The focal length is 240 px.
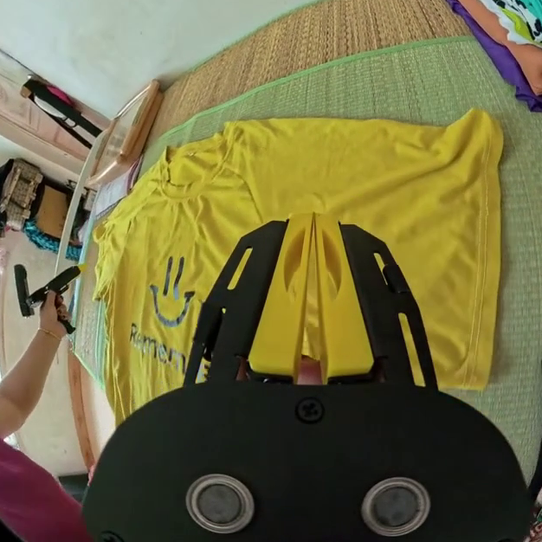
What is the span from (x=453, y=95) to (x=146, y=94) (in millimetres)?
778

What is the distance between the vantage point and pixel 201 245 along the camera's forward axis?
0.364 m

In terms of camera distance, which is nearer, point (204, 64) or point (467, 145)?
point (467, 145)

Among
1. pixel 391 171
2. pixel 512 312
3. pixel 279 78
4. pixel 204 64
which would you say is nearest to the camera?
pixel 512 312

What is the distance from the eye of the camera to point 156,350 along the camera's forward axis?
403 mm

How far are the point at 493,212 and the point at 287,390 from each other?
22.4 centimetres

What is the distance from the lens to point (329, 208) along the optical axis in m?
0.249

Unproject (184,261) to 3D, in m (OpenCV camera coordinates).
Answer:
(-0.140, -0.011, 0.386)

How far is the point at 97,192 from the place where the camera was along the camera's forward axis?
78.3cm

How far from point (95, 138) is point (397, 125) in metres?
1.193

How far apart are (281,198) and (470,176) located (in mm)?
211

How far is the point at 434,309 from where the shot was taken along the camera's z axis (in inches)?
7.03

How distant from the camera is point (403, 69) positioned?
207 millimetres

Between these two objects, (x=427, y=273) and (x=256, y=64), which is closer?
(x=427, y=273)

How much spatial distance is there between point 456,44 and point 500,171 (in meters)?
0.205

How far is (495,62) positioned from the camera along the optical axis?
12.5 cm

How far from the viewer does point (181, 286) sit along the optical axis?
38.2 cm

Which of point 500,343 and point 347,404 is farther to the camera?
point 500,343

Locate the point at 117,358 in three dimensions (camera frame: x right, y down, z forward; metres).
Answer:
(-0.336, 0.202, 0.471)

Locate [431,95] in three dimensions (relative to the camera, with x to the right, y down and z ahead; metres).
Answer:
(0.181, -0.195, 0.187)

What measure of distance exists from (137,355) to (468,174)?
583mm

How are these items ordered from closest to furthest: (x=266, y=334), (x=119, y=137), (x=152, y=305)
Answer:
(x=266, y=334)
(x=152, y=305)
(x=119, y=137)

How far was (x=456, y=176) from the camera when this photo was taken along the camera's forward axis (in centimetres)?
17.0
